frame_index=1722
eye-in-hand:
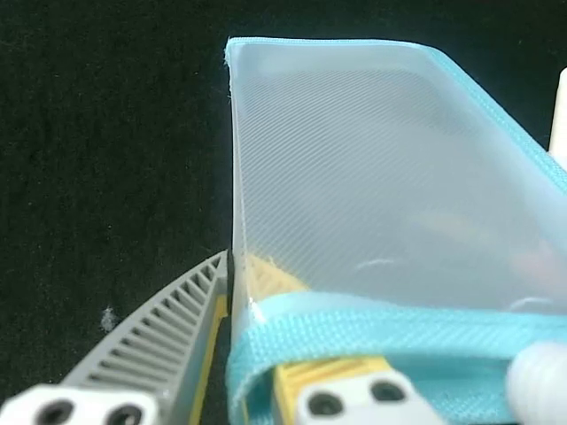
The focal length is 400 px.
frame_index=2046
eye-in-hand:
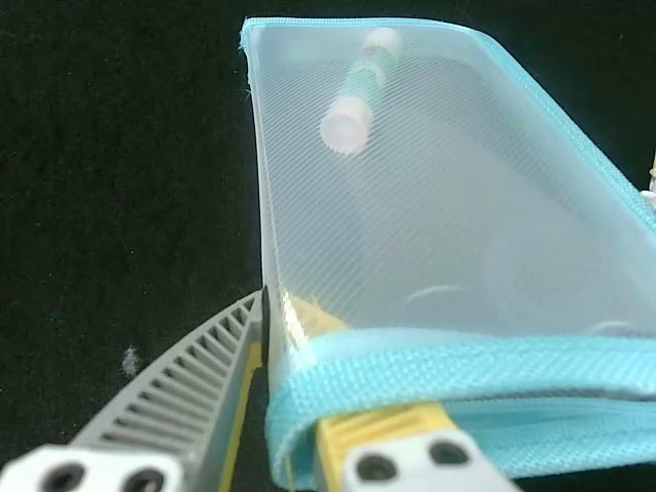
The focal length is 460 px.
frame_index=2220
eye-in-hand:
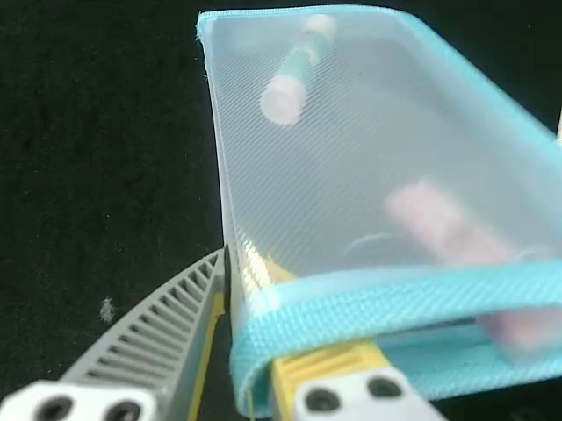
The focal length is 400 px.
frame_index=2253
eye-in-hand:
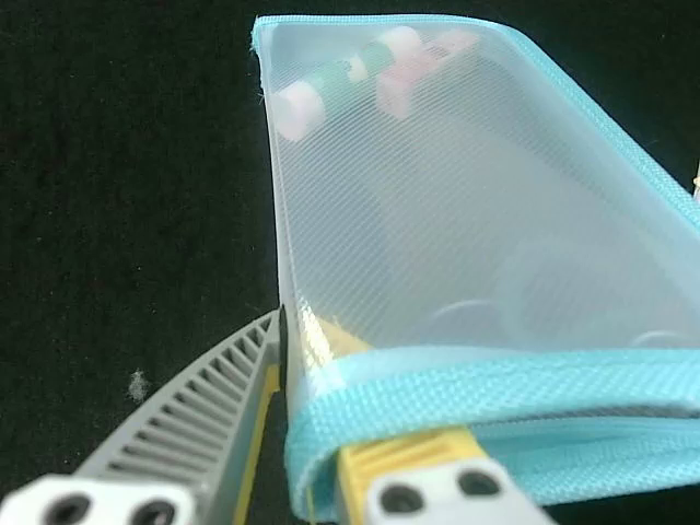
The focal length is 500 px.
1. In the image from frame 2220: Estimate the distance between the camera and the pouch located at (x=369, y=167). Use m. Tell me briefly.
0.204 m from the camera.
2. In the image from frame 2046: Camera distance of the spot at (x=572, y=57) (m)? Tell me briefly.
0.254 m, roughly.
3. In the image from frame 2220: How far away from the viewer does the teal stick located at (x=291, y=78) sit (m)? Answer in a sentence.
That's 0.227 m.
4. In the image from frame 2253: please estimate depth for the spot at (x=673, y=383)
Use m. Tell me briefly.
Depth: 0.099 m.
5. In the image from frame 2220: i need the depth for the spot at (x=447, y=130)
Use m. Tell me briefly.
0.215 m, roughly.
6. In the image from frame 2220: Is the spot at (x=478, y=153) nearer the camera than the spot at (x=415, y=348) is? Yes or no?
No.
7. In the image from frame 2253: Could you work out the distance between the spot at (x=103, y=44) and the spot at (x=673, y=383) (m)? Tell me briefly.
approx 0.269 m
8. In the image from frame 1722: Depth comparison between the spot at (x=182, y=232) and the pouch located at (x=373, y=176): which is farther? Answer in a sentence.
The spot at (x=182, y=232) is further.
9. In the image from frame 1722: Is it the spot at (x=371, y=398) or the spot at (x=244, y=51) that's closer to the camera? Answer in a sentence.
That would be the spot at (x=371, y=398).
